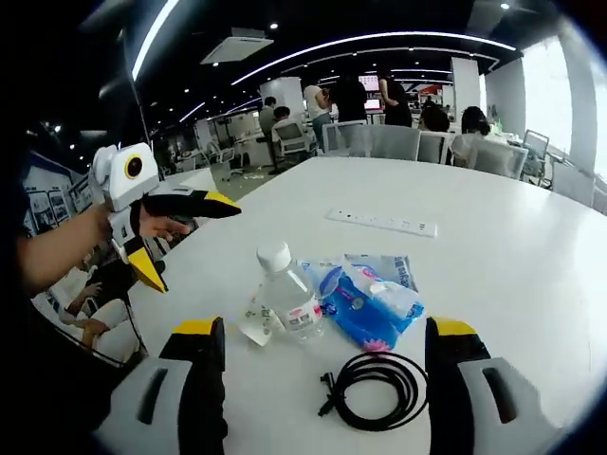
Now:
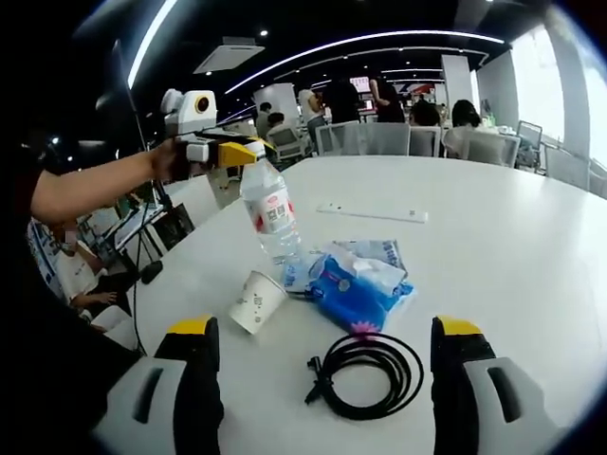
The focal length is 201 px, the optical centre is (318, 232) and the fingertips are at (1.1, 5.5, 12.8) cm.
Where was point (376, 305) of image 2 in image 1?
[389, 326]
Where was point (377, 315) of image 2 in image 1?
[390, 335]
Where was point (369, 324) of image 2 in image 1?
[381, 342]
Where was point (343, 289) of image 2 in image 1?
[357, 307]
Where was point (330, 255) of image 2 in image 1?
[344, 272]
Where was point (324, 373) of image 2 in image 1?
[338, 389]
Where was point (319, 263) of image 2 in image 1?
[332, 278]
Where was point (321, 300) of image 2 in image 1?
[333, 317]
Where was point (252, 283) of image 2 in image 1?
[260, 295]
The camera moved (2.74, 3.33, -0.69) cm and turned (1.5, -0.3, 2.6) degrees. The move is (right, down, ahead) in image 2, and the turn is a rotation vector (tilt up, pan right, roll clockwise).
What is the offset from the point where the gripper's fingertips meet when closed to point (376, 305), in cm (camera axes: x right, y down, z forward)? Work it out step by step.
Same point in image 1: (389, 326)
Lens distortion: too large to triangulate
Depth by eye ≈ 23.9 cm
Right of the camera ≈ 7.4 cm
Down from the camera ≈ 9.5 cm
Offset = (right, down, depth) - fingertips = (7.4, 9.5, 23.9) - (1.1, 5.5, 12.8) = (6.3, 4.0, 11.1) cm
Is that point where the fingertips would close? no
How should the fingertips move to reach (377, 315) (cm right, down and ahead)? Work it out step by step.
Same point in image 1: (390, 335)
Lens distortion: too large to triangulate
Depth by eye ≈ 23.6 cm
Right of the camera ≈ 7.7 cm
Down from the camera ≈ 10.8 cm
Offset = (right, down, depth) - fingertips = (7.7, 10.8, 23.6) - (1.1, 5.5, 12.8) = (6.6, 5.3, 10.8) cm
Is that point where the fingertips would close? no
